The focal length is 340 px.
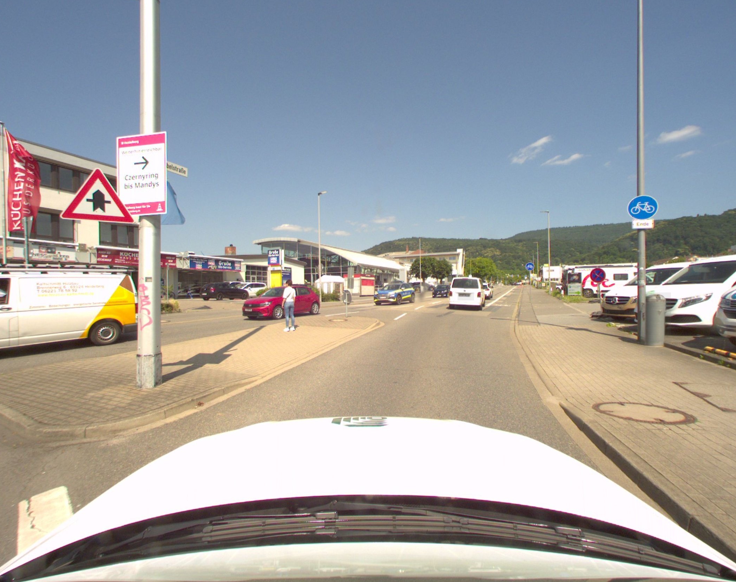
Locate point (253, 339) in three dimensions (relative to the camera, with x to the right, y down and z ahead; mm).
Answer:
(-3276, 1336, 9478)

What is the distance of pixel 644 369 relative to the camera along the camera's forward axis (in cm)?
601

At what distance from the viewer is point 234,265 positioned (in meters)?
34.2

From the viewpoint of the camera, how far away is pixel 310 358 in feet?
23.7

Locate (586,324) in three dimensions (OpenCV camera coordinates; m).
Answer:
(7.38, 1.12, 11.82)

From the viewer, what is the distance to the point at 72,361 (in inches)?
261

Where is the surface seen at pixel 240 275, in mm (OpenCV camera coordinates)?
(-14584, -1793, 38067)

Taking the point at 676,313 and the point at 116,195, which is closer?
the point at 116,195

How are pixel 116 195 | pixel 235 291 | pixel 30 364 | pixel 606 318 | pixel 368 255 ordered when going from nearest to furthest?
pixel 116 195 → pixel 30 364 → pixel 606 318 → pixel 235 291 → pixel 368 255

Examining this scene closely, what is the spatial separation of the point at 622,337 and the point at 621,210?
10.6ft

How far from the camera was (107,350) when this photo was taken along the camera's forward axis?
322 inches

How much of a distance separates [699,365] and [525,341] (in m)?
3.55

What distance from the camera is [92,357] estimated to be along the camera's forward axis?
7.42 m

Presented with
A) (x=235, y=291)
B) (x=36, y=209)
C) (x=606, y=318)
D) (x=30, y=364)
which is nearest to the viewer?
(x=30, y=364)

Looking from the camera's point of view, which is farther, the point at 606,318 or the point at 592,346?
the point at 606,318

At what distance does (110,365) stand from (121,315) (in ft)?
10.6

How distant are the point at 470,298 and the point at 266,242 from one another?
5082cm

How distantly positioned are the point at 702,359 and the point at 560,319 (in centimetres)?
772

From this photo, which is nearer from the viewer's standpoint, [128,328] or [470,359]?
[470,359]

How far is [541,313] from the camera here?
17.7 m

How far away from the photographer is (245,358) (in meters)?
7.16

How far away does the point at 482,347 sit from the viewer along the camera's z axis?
8533mm

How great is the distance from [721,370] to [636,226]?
4.18 metres
